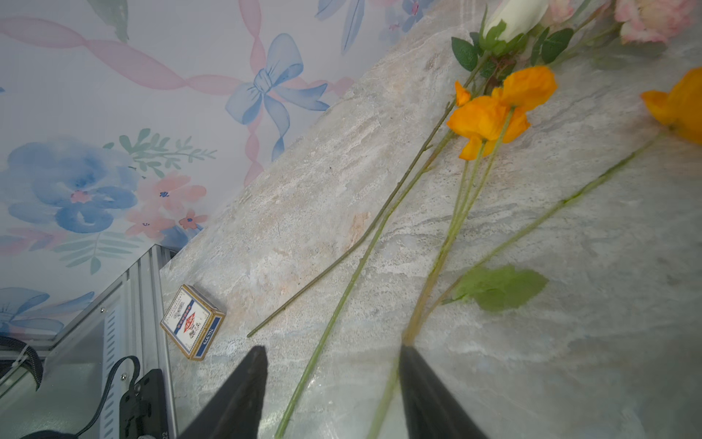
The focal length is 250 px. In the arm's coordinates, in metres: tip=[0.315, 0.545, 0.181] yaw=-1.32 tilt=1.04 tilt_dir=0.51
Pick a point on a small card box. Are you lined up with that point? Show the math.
Small card box: at (191, 322)
Where the gripper would land if it went straight down: (401, 363)
Gap right in the picture ≈ -0.264 m
Gap up in the picture ≈ 0.049 m
Picture right, in the arm's axes = (cos(yaw), sin(yaw)) = (cos(-1.32), sin(-1.32)) = (0.248, -0.969)
Picture up, in the arm's axes = (-sin(yaw), cos(yaw)) = (0.969, 0.248)
Move = gap right · picture right + gap up · picture up = -0.264 · (0.248, -0.969) + 0.049 · (0.969, 0.248) = (-0.018, 0.268) m
Goal = tip + move = (0.315, 0.545) + (-0.018, 0.268) = (0.297, 0.813) m
Length of the move = √((-0.018)² + 0.268²) = 0.269 m
Lined up (within 0.02 m)? 0.269 ≥ 0.02, so no
